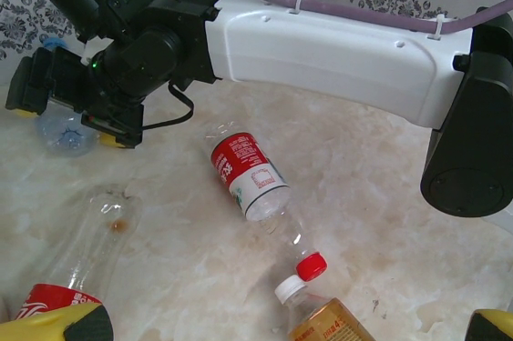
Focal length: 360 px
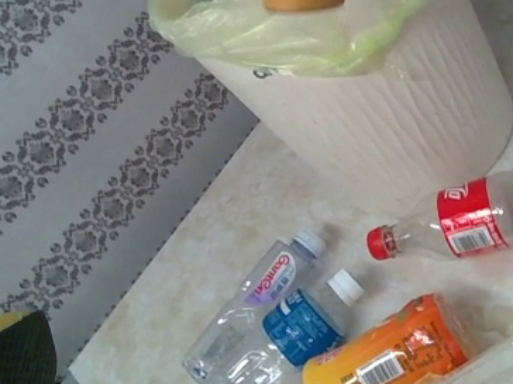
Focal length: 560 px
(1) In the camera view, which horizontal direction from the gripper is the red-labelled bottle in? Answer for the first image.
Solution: left
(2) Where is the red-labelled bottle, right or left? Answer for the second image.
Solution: right
